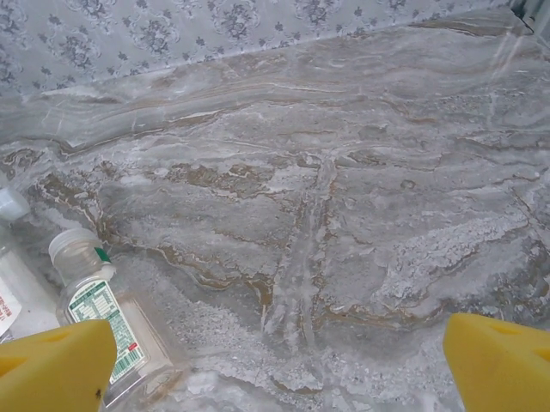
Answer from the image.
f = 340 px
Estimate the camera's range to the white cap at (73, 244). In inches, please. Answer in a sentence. From the viewpoint of this photo, the white cap at (73, 244) is 11.4 in away.
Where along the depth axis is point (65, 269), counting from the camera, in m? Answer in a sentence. The depth of point (65, 269) is 0.281 m.
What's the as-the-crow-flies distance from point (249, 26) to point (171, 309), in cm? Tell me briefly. Straight-line distance, point (249, 26) to point (171, 309): 39.5 cm.
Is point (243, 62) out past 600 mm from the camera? no
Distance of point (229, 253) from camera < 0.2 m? no
